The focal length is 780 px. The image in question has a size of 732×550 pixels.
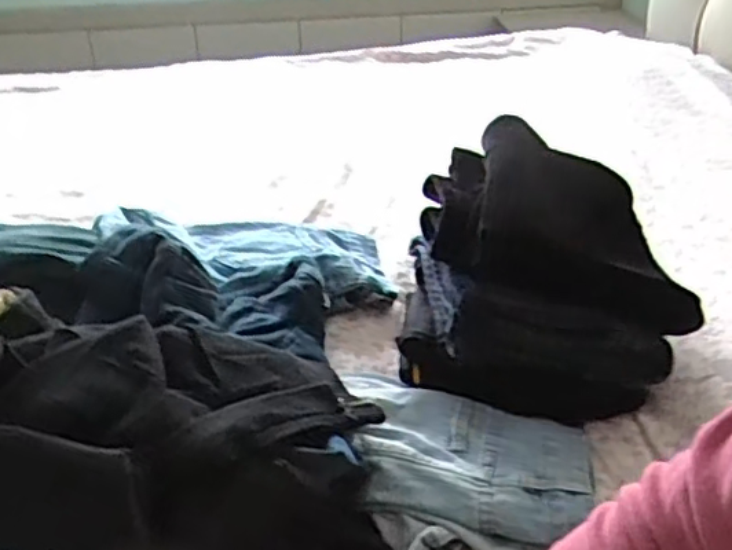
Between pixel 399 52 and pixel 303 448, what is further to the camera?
pixel 399 52

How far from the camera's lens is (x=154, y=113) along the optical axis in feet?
6.090

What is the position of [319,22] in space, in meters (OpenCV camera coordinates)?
(-0.137, -0.748, 2.326)

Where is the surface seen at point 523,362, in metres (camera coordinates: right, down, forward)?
(0.152, 0.084, 0.756)

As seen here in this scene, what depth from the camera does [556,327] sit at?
721mm

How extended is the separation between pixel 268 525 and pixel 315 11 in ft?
6.376

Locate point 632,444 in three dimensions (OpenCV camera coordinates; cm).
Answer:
(26.2, 16.7, 77.3)

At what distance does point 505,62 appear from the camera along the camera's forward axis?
173.7cm

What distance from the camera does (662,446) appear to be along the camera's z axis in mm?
764

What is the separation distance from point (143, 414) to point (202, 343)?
0.110 meters

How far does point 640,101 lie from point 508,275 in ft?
2.218

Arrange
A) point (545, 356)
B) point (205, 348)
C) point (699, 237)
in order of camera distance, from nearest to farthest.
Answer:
1. point (205, 348)
2. point (545, 356)
3. point (699, 237)

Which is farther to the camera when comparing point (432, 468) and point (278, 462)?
point (432, 468)

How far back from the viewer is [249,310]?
0.800m

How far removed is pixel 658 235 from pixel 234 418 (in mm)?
606

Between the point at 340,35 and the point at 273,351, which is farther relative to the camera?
the point at 340,35

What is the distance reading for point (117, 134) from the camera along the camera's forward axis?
1.857 m

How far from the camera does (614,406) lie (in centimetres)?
78.4

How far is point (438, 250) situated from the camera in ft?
2.461

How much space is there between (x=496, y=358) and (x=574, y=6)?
2.198 metres

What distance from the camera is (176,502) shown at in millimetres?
547

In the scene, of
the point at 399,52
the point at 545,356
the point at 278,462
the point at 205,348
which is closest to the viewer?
the point at 278,462

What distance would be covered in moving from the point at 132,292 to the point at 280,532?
1.075 feet
